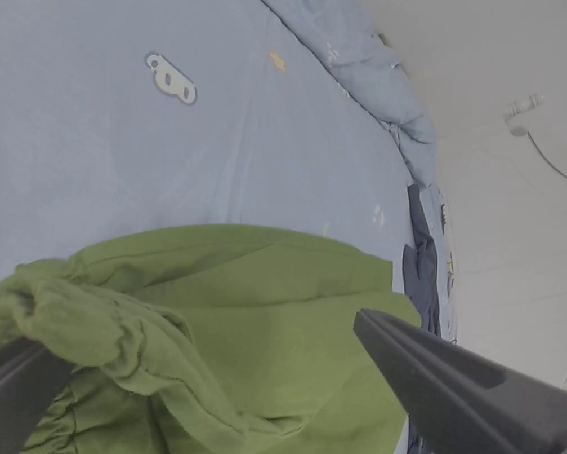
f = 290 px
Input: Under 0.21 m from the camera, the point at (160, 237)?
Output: Yes
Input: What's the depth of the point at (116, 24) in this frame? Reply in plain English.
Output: It's 0.158 m away.
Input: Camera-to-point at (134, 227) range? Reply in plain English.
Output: I'd say 0.158 m.
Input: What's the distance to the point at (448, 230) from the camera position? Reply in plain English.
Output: Around 1.091 m.
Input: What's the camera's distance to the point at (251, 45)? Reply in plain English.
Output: Looks like 0.301 m.
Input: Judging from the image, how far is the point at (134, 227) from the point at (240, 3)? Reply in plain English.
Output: About 0.324 m apart.
